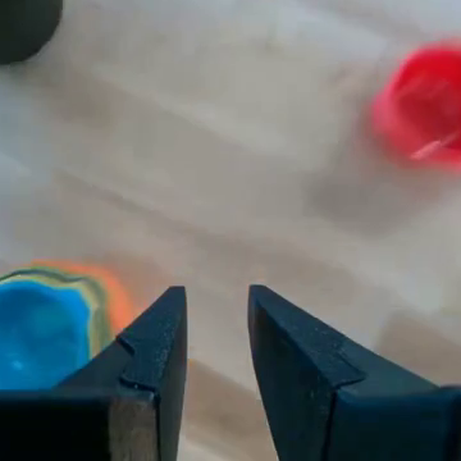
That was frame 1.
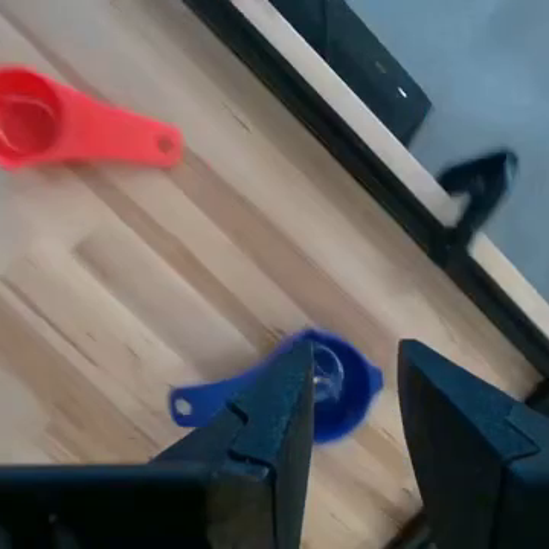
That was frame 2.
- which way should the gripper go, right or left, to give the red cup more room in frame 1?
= left
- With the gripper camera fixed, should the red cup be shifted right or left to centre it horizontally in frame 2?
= right
